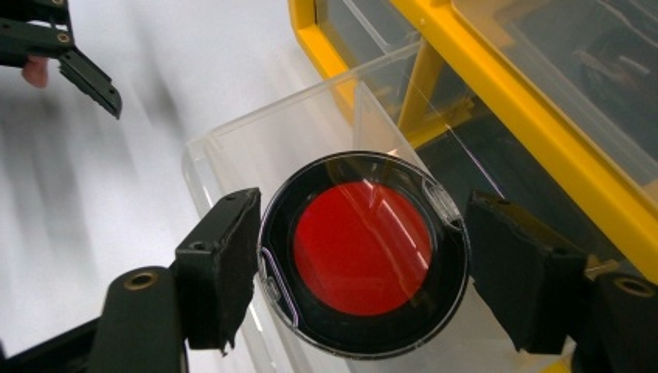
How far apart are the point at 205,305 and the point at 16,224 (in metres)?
0.245

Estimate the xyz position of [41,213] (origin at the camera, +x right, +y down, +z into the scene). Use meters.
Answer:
(-0.195, 0.019, 0.227)

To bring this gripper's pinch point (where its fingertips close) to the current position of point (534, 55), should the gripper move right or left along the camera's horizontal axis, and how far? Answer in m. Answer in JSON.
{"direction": "right", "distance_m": 0.061}

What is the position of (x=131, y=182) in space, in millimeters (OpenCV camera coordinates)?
(-139, -2, 236)

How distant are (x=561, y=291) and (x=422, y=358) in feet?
0.475

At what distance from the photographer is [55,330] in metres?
0.197

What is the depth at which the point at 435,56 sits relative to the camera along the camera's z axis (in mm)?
155

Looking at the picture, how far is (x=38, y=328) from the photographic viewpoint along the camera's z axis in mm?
197

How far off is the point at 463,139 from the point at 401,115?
0.056 metres

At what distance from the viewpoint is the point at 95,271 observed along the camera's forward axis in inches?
8.28

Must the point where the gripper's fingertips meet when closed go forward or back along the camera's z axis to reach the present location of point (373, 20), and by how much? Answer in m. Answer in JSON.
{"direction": "forward", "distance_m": 0.059}

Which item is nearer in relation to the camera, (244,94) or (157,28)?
(244,94)

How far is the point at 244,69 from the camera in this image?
277mm

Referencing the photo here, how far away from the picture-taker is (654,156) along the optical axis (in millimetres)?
92

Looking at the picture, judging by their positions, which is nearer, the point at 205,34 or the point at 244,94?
the point at 244,94

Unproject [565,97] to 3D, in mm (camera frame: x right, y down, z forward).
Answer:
(77, -29, 108)

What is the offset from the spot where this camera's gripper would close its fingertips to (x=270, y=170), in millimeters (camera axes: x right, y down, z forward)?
(-49, -18, 125)

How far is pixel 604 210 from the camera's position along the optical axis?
0.101 metres

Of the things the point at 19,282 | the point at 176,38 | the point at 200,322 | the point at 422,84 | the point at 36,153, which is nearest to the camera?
the point at 200,322

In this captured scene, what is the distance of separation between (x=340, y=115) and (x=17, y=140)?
0.242 meters

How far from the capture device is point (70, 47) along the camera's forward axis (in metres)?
0.192

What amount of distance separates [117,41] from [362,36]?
0.744ft

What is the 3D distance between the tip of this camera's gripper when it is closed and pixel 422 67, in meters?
0.085

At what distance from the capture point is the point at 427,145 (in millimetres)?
218

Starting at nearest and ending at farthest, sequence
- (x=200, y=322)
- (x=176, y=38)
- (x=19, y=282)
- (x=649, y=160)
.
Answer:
1. (x=200, y=322)
2. (x=649, y=160)
3. (x=19, y=282)
4. (x=176, y=38)

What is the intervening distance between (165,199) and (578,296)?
0.230 m

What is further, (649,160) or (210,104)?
(210,104)
